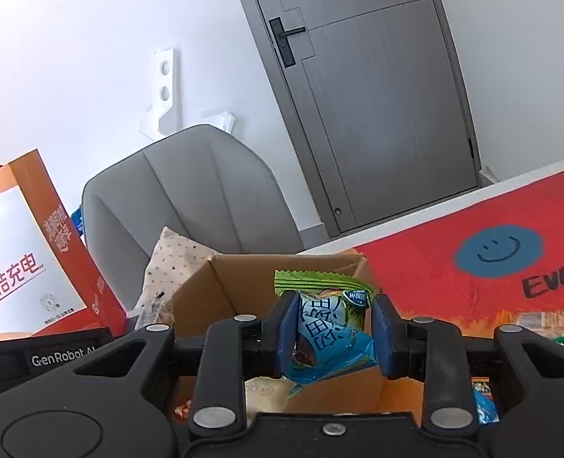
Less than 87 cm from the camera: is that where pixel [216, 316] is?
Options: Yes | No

Yes

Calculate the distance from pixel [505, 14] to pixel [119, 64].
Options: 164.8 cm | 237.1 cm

164.8 cm

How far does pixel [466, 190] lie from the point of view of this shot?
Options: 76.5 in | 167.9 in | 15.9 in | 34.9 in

76.5 in

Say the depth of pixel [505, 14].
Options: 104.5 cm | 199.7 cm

104.5 cm

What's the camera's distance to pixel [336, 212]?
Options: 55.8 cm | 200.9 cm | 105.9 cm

200.9 cm

